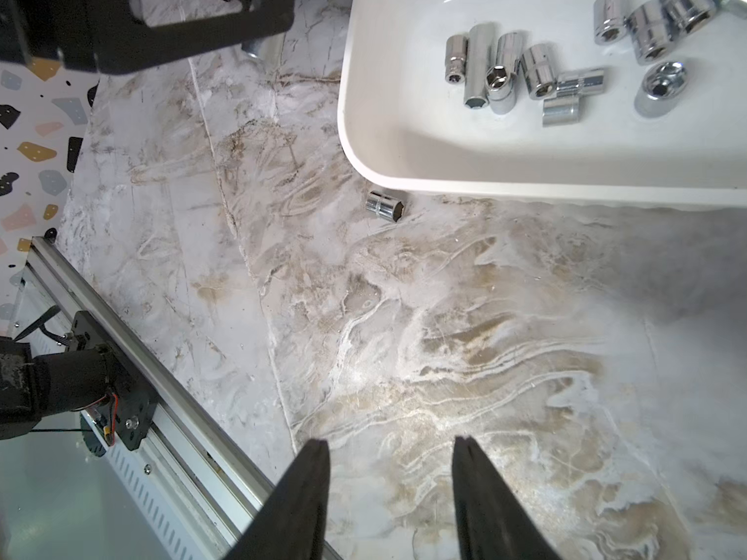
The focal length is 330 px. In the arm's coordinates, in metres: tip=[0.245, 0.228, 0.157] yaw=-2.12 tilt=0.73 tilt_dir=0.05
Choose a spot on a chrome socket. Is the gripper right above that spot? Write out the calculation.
Chrome socket: at (663, 84)
Spot straight below the gripper: (490, 373)
Gap right in the picture ≈ 0.098 m
Gap up in the picture ≈ 0.152 m
Picture right, in the arm's axes = (cos(yaw), sin(yaw)) = (cos(-2.12), sin(-2.12)) = (-0.522, -0.853)
Picture up, in the arm's axes = (-sin(yaw), cos(yaw)) = (0.853, -0.522)
Move = gap right · picture right + gap up · picture up = 0.098 · (-0.522, -0.853) + 0.152 · (0.853, -0.522) = (0.078, -0.163) m
Goal = tip + move = (0.245, 0.228) + (0.078, -0.163) = (0.323, 0.065) m
Length of the move = √(0.078² + (-0.163)²) = 0.181 m
Lined up (within 0.02 m)? 0.181 ≥ 0.02, so no
